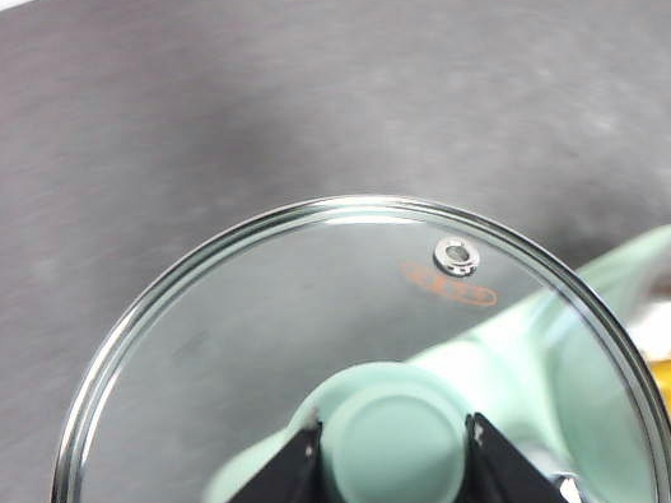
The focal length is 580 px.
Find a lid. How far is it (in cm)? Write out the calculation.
Location: (226, 363)
Edges: (77, 397), (658, 397)
Size in pixels = 658 - 77 = 581 px
True size ≈ 15.1 cm
Depth = focal length * true size / size in pixels = 580 * 15.1 / 581 = 15.1 cm
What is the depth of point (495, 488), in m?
0.091
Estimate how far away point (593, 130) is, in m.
0.446
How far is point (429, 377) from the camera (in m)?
0.118
